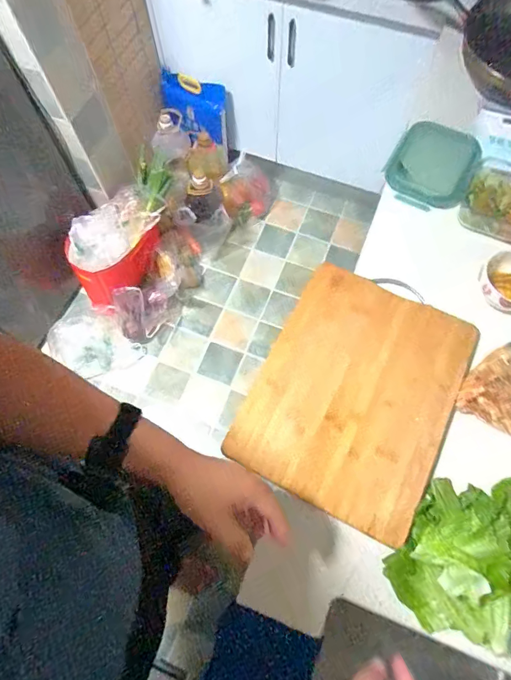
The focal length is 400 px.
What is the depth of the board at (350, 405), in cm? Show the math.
Edge pixels: (412, 300), (310, 504)
True size ≈ 36.9 cm
Size in pixels = √((412 − 310)² + (504 − 300)²) = 228 px
Distance from the camera = focal length × true size ÷ size in pixels = 400 × 36.9 ÷ 228 = 64.7 cm
